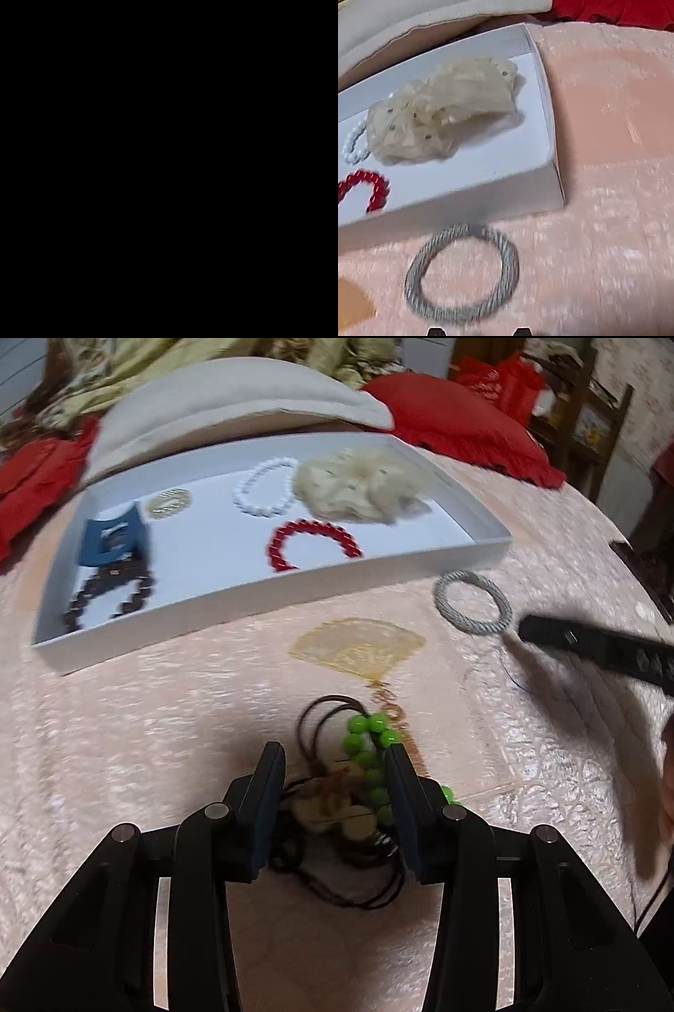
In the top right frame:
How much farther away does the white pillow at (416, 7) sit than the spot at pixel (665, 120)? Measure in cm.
Roughly 16.0 cm.

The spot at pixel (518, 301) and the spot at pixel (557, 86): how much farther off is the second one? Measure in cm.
Roughly 11.4 cm.

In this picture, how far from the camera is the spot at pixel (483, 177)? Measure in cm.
Roughly 20.3 cm.

